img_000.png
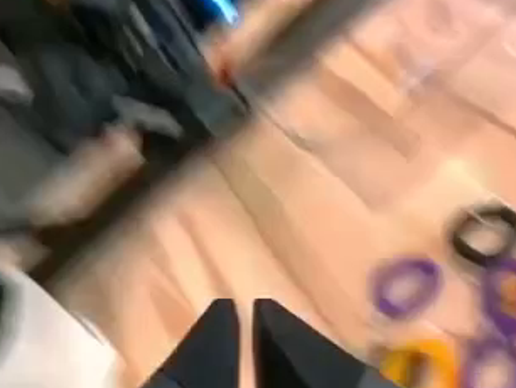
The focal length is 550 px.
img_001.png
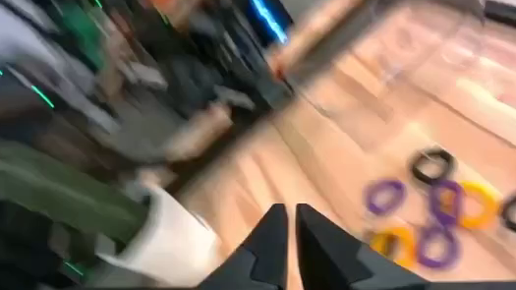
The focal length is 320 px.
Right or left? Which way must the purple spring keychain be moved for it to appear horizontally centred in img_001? left
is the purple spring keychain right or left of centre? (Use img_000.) right
